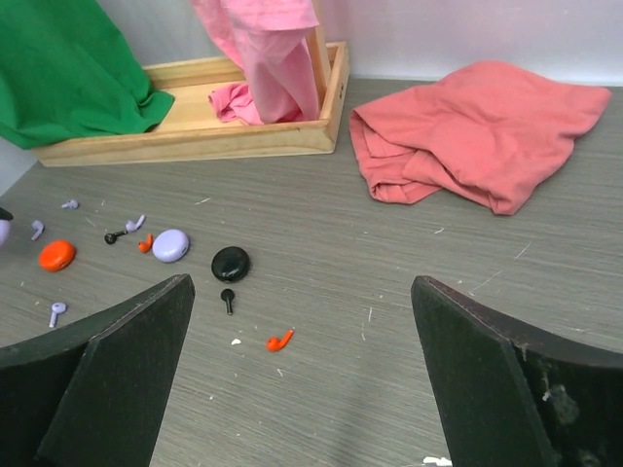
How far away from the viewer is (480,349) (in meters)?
0.091

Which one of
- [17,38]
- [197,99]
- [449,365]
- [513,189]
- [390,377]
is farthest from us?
[197,99]

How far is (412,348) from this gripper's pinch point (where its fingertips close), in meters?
0.277

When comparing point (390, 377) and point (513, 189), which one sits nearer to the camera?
point (390, 377)

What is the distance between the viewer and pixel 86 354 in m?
0.081

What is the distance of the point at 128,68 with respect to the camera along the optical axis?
28.85 inches

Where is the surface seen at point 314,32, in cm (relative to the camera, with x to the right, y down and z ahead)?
(1.2, -28.2, 52.1)

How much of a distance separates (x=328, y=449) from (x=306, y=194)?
0.322 meters

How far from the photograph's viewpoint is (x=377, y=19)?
0.621 m

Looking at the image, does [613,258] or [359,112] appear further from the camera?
[359,112]

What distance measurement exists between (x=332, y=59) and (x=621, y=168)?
17.86 inches

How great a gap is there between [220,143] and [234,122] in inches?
3.44

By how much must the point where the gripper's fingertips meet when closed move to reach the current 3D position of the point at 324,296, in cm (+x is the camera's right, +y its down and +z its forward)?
(2.3, 4.9, 29.1)

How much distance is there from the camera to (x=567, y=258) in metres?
0.407

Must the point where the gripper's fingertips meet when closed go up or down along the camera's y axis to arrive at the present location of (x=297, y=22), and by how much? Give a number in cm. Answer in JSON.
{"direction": "up", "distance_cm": 22.1}

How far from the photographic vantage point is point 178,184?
2.008 ft

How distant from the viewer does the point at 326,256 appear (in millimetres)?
473

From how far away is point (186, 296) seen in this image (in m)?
0.145

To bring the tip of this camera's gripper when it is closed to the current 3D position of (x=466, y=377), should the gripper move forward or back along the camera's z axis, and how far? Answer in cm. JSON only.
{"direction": "back", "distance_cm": 5.0}

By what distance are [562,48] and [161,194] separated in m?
0.645

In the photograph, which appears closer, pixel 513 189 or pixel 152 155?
pixel 513 189

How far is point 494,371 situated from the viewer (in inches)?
3.31

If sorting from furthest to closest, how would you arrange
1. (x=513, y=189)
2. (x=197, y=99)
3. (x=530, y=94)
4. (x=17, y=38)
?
1. (x=197, y=99)
2. (x=17, y=38)
3. (x=530, y=94)
4. (x=513, y=189)

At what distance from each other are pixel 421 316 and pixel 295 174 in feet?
1.482

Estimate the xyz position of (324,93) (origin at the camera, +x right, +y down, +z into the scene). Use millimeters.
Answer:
(28, -221, 584)

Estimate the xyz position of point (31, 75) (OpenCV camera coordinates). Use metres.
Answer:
(-0.459, -0.271, 0.631)

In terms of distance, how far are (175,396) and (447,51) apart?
0.639 meters
